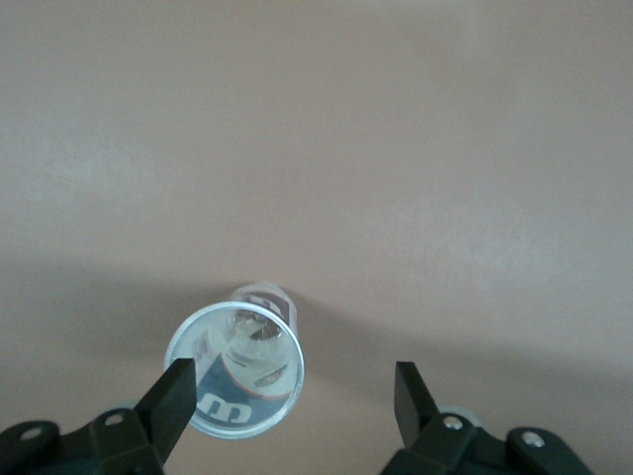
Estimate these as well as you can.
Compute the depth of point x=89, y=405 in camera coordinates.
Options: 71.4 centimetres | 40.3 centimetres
40.3 centimetres
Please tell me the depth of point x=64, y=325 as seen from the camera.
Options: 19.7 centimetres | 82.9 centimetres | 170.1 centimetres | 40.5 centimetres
40.5 centimetres
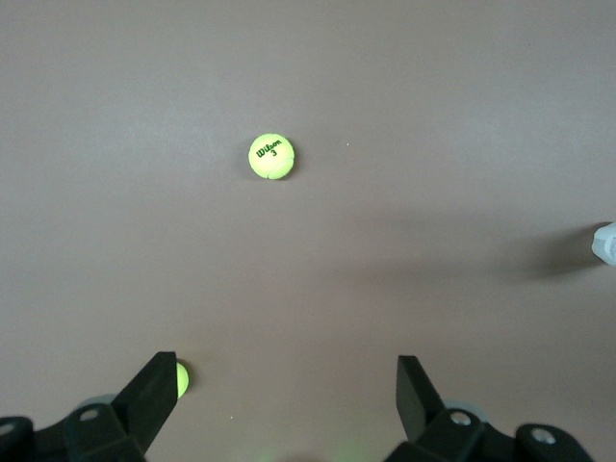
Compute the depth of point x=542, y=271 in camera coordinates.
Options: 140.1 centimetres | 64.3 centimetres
64.3 centimetres
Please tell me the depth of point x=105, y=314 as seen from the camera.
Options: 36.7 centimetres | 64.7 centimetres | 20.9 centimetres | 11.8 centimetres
64.7 centimetres
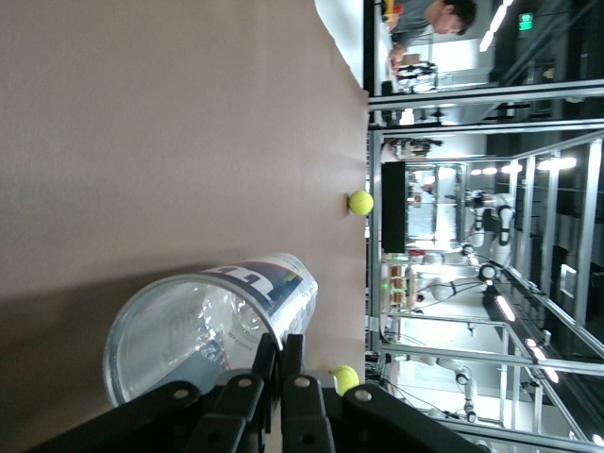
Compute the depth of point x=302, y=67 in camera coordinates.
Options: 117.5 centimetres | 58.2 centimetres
58.2 centimetres
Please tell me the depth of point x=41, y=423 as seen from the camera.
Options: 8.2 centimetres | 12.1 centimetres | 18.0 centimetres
18.0 centimetres
